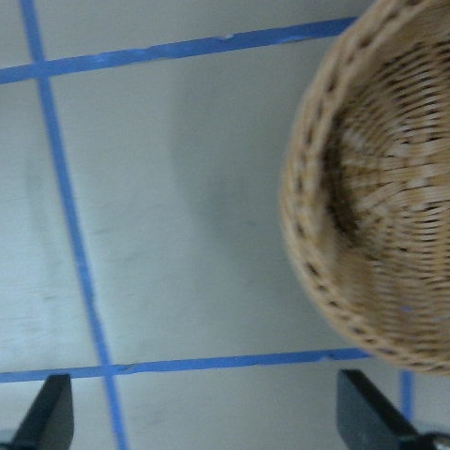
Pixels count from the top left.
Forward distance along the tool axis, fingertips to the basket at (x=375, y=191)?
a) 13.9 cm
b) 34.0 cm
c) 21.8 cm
a)
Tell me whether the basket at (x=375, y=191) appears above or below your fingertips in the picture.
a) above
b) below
a)
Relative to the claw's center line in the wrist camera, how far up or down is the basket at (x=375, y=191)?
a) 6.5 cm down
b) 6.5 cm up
b)
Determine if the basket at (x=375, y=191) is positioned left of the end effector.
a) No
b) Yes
a)
